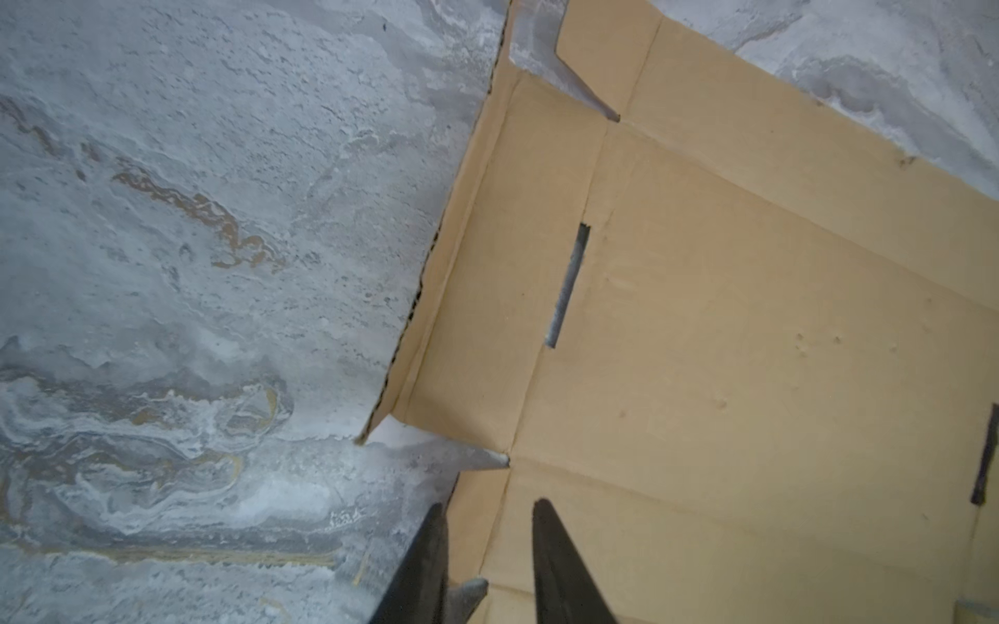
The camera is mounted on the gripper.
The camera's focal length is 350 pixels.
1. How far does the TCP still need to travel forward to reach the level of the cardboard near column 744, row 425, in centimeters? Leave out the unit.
7.7
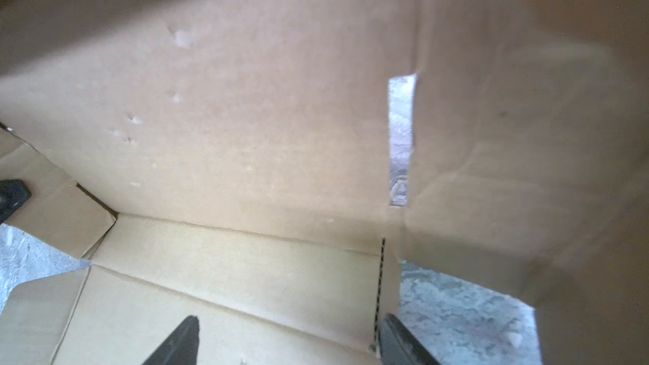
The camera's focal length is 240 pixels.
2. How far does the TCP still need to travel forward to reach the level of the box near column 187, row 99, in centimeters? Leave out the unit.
4.3
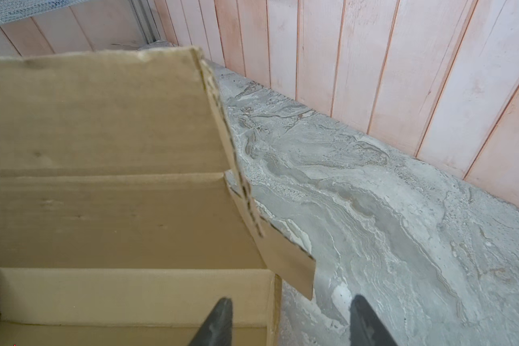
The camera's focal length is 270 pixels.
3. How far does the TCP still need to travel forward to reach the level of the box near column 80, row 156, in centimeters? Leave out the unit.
3.5
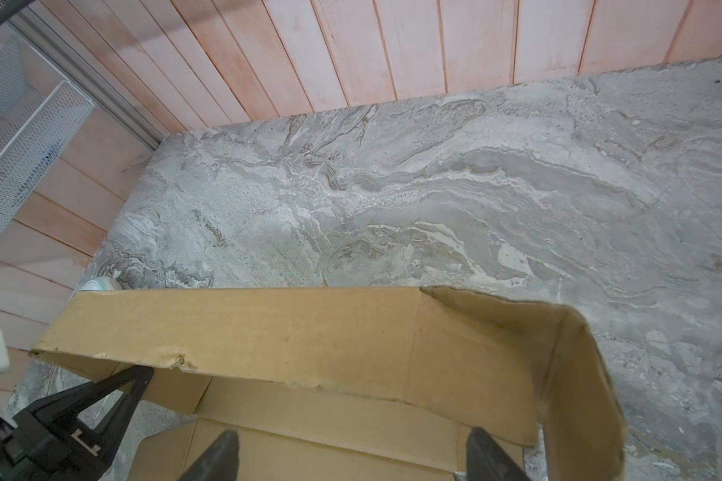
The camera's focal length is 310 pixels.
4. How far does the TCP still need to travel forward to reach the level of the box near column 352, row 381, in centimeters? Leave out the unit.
3.0
